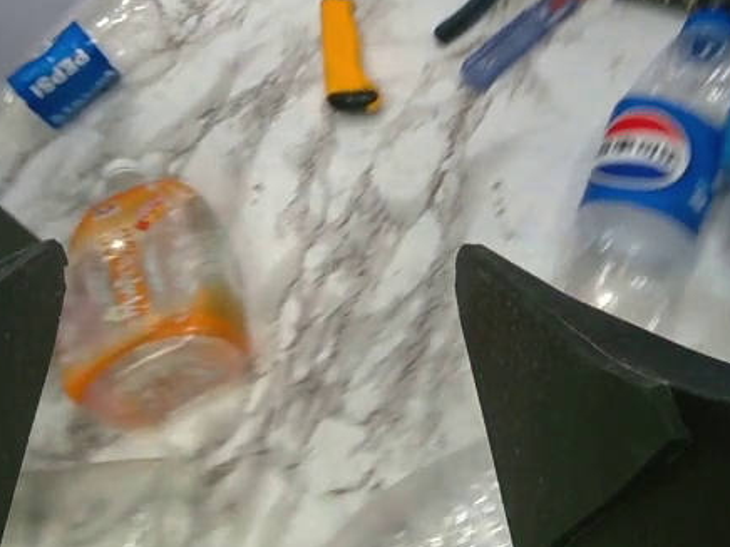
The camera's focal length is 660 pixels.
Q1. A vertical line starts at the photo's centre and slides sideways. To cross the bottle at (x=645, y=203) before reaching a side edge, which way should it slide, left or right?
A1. Right.

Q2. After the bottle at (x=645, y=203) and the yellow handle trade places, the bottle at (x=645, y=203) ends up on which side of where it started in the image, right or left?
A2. Left.

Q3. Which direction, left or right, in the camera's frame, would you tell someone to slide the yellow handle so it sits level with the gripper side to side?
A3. Left.

